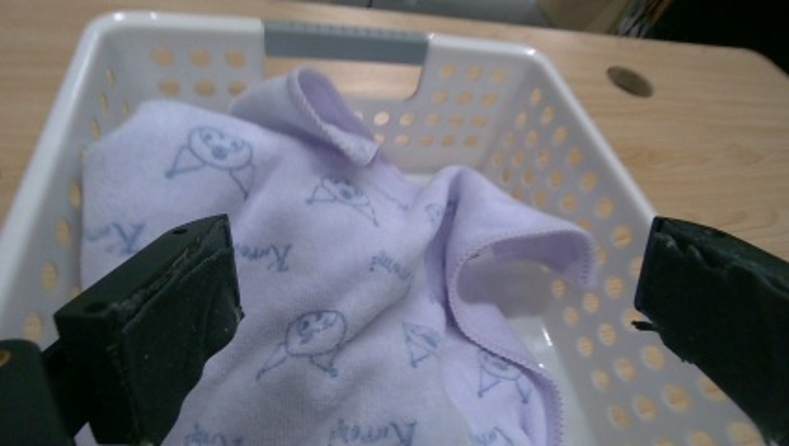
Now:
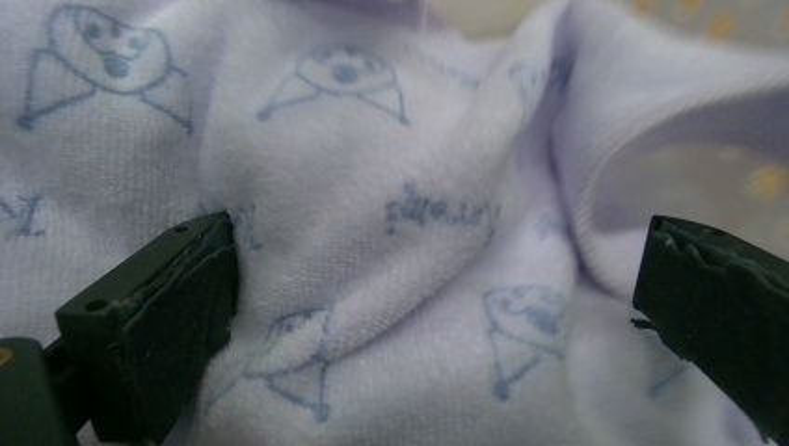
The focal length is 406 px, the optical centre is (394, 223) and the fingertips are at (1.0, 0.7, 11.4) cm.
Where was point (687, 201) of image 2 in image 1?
[521, 293]
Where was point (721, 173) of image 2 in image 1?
[540, 279]
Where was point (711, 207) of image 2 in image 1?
[533, 297]
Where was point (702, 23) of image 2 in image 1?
[529, 196]
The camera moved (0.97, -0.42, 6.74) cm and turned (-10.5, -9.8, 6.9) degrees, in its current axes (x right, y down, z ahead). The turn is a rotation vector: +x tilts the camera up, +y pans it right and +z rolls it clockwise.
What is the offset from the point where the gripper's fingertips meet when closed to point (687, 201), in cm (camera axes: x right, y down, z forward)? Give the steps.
In image 1: (521, 293)
Lens distortion: small
With the camera's turn undone = (521, 293) rotated by (10.5, 9.8, -6.9) degrees = (604, 199)
Disparity in x = 604 - 687 = -83 px
Pixels from centre = 604 - 394 = 210 px
Depth = (focal length * move right - pixels from centre * move ahead) / disparity = (406 * 0.97 - 210 * 6.74) / (-83) = (393.82 - 1415.4) / (-83) = -1021.58 / (-83) = 12.3 cm
Right of the camera ≈ 9.0 cm
Down from the camera ≈ -0.7 cm
From the fingertips = (right, down, depth) - fingertips = (9.0, -0.7, 12.3) - (1.0, 0.7, 11.4) = (8.0, -1.4, 0.9) cm
If I closed now, would that point be between the fingertips? no
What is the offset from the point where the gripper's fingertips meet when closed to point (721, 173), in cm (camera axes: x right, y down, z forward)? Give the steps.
In image 1: (540, 279)
Lens distortion: small
With the camera's turn undone = (540, 279) rotated by (10.5, 9.8, -6.9) degrees = (625, 182)
Disparity in x = 625 - 721 = -96 px
Pixels from centre = 625 - 394 = 231 px
Depth = (focal length * move right - pixels from centre * move ahead) / disparity = (406 * 0.97 - 231 * 6.74) / (-96) = (393.82 - 1556.94) / (-96) = -1163.12 / (-96) = 12.1 cm
Right of the camera = (x - centre x) * depth / focal length = (721 - 394) * 12.1 / 406 = 9.7 cm
Down from the camera = (y - centre y) * depth / focal length = (173 - 223) * 12.1 / 406 = -1.5 cm
From the fingertips = (right, down, depth) - fingertips = (9.7, -1.5, 12.1) - (1.0, 0.7, 11.4) = (8.7, -2.2, 0.7) cm
If I closed now, would that point be between the fingertips? no
